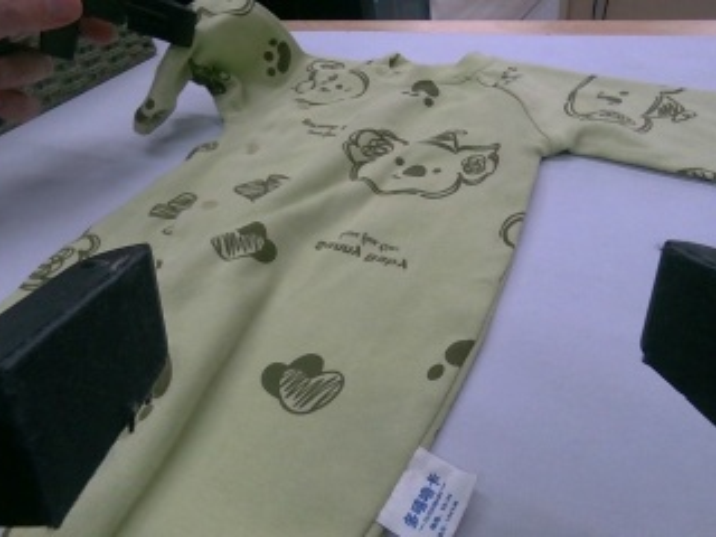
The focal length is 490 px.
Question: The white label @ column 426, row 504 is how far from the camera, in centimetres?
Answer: 14.2 centimetres

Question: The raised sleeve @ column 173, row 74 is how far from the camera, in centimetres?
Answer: 34.3 centimetres

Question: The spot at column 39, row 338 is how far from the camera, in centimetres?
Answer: 6.1 centimetres

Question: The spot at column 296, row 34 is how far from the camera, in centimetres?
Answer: 52.5 centimetres

